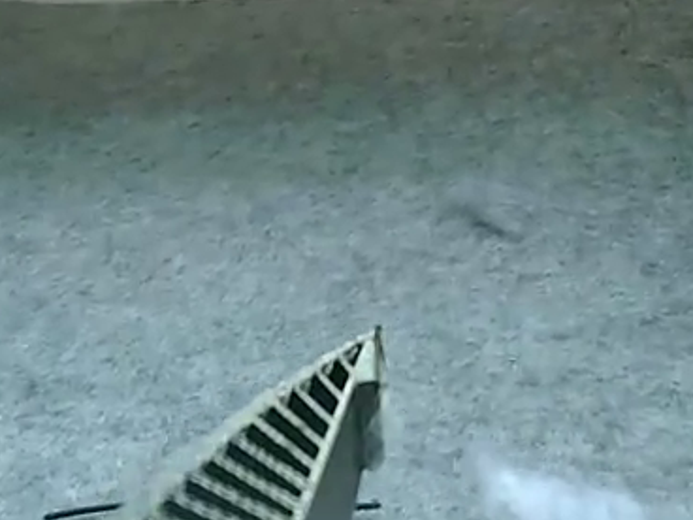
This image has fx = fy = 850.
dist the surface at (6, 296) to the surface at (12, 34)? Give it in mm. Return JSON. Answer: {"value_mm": 233}
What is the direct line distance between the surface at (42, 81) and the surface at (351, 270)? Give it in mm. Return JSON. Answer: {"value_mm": 250}
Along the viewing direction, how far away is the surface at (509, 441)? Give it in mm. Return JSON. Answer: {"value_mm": 267}
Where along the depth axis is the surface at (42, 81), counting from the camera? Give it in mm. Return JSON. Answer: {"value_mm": 484}
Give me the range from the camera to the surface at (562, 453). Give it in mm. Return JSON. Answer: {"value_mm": 261}
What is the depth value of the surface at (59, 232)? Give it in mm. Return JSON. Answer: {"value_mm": 388}
